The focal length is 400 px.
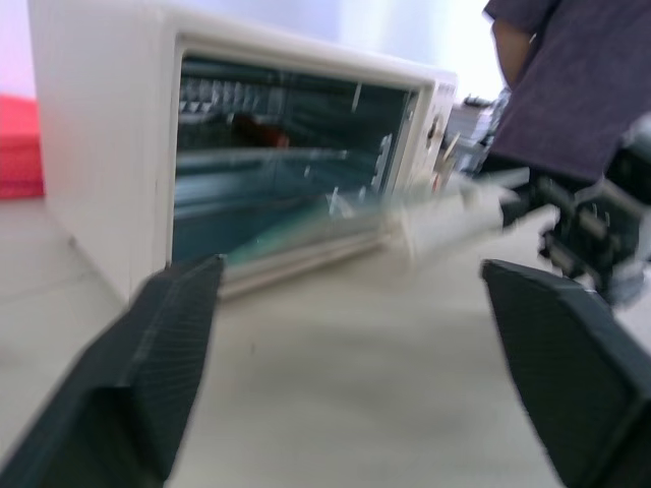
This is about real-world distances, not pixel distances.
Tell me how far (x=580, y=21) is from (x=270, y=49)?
2.818 feet

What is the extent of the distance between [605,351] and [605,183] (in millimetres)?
279

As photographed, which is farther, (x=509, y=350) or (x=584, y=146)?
(x=584, y=146)

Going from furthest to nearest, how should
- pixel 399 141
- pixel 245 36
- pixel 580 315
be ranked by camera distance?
pixel 399 141 → pixel 245 36 → pixel 580 315

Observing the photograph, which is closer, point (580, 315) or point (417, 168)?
point (580, 315)

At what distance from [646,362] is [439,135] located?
0.40 meters

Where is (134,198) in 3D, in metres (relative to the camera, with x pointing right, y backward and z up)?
(-0.113, -0.236, 0.028)

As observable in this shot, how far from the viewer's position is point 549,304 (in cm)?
7.5

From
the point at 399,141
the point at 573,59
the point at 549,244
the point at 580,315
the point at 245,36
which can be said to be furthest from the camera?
the point at 573,59

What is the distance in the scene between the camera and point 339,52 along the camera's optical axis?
26.9cm

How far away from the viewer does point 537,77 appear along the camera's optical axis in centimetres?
85.2

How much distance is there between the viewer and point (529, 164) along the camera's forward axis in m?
0.89

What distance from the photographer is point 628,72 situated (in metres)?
0.79

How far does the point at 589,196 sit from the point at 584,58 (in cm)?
71.2

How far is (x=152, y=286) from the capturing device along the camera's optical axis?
0.243 feet

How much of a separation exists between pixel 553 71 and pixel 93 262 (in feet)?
3.05

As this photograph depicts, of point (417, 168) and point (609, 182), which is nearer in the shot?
point (609, 182)

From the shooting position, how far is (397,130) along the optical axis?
42.5 centimetres

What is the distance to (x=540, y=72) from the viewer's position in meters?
0.85

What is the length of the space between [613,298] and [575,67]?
0.74 meters

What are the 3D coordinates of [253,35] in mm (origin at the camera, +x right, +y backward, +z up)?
(-39, -216, 114)

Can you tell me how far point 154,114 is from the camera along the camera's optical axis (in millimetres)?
203

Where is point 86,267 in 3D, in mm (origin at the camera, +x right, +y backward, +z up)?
(-199, -332, -19)
